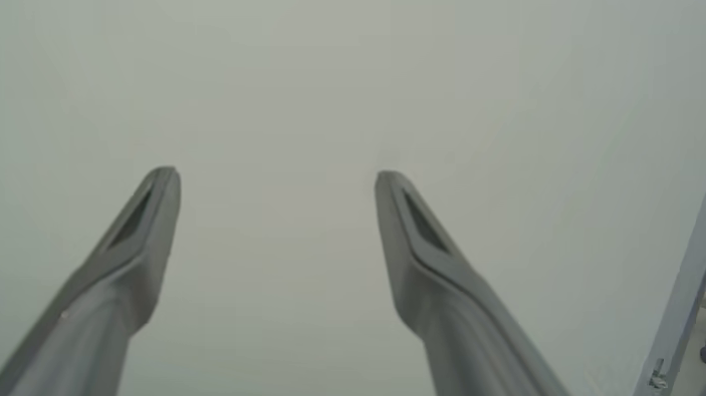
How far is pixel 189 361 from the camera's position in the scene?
0.604m

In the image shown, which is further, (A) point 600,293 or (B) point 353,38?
(A) point 600,293

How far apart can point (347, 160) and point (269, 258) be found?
14.5cm

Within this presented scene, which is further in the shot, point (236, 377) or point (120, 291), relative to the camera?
point (236, 377)

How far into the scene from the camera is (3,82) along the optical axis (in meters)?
0.511

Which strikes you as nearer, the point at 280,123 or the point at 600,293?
the point at 280,123

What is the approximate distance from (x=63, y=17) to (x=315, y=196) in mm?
356

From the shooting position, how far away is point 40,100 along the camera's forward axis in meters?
0.518

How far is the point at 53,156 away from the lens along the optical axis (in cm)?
53.6

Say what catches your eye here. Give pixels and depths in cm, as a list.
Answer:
- white panel (221,28): 51.1 cm

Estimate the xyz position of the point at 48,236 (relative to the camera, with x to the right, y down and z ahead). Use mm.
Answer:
(-371, 51, 559)

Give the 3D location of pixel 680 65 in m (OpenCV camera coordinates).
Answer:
(0.329, -0.136, 0.547)

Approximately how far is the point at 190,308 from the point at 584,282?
17.48 inches

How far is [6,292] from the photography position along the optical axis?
0.573 m

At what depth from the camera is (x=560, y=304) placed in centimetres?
60.5

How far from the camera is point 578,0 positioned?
525 mm

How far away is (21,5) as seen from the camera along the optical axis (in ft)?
1.608

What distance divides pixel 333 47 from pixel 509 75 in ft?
0.606
